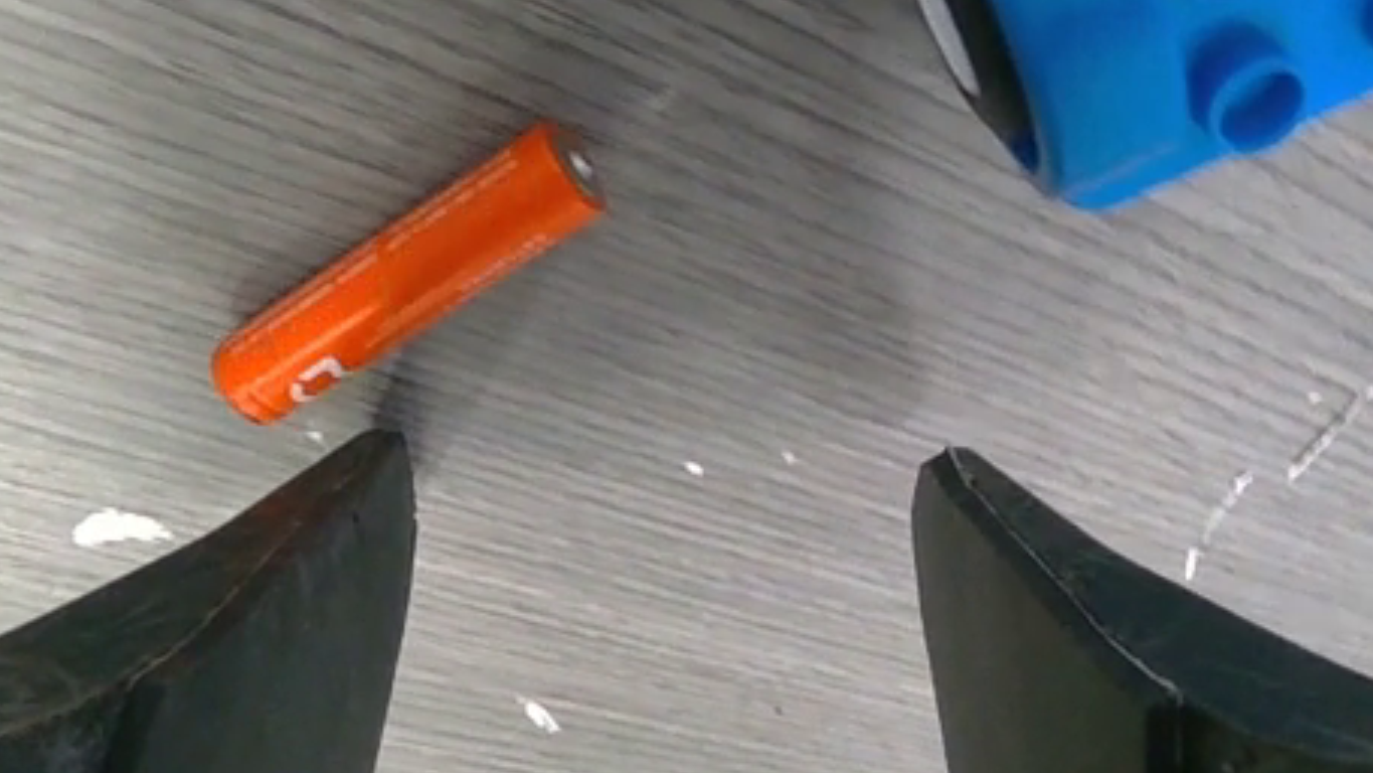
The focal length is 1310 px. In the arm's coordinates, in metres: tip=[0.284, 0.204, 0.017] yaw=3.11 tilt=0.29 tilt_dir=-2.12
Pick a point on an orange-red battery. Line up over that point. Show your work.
Orange-red battery: pixel (523, 200)
Where the gripper would land: (653, 422)
Error right in the picture ≈ -0.013 m
Error up in the picture ≈ 0.036 m
Picture right, in the arm's axes = (cos(yaw), sin(yaw)) = (cos(3.11), sin(3.11)) = (-1.000, 0.032)
Picture up, in the arm's axes = (-sin(yaw), cos(yaw)) = (-0.032, -1.000)
Move = error right × picture right + error up × picture up = -0.013 × (-1.000, 0.032) + 0.036 × (-0.032, -1.000) = (0.012, -0.036) m
New position = tip + move = (0.284, 0.204) + (0.012, -0.036) = (0.296, 0.168) m
Length of the move = √(0.012² + (-0.036)²) = 0.038 m
Lined up before moving (within 0.02 m)? 0.038 ≥ 0.02, so no
